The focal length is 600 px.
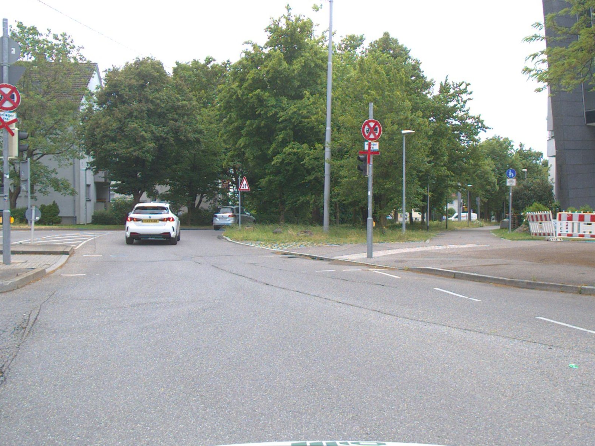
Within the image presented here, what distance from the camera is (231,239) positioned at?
26.4m

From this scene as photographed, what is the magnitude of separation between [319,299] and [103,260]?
8.18 meters

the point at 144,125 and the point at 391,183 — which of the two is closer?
the point at 391,183

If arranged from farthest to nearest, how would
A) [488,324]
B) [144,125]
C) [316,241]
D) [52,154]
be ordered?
[52,154] > [144,125] > [316,241] > [488,324]

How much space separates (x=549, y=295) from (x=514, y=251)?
670 centimetres

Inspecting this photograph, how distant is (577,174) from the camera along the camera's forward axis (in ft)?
112

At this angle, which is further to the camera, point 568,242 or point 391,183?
point 391,183

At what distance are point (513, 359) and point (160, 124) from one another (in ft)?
126

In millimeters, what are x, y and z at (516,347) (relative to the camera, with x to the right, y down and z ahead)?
(2353, 1276, 6415)

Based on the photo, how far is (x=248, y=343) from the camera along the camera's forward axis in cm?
661

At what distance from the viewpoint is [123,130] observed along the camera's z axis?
39.2 metres

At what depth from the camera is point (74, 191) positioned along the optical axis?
47.1 m

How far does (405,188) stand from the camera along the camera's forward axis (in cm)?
2551

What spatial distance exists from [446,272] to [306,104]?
17.4 meters

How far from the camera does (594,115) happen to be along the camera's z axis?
3440cm

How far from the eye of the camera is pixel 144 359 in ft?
19.6

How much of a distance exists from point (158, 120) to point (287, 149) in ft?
44.6

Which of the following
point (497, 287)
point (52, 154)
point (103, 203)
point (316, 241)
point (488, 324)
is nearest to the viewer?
point (488, 324)

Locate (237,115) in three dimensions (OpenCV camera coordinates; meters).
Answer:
(-3.24, -5.52, 32.39)

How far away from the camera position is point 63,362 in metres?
5.84

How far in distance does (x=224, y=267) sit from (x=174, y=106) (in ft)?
94.8

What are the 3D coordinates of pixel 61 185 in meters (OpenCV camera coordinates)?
(-20.37, -3.09, 52.12)

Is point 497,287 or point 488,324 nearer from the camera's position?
point 488,324
